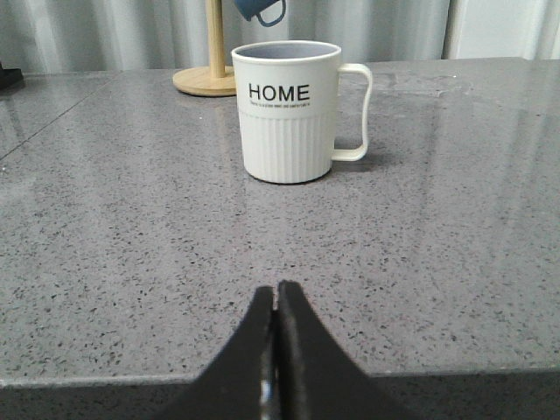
**Question:** does point (291, 174) exceed 100 millimetres in distance from the camera
**Answer:** yes

**Question:** Which is farther out, point (435, 196) or point (206, 276)?
**Answer:** point (435, 196)

**Question:** Estimate how far from the lens the cup at pixel (286, 113) is. Report lengths in mm. Roughly is fine. (Use "NOT_FOUND" if it's out of view.)
**Answer:** about 313 millimetres

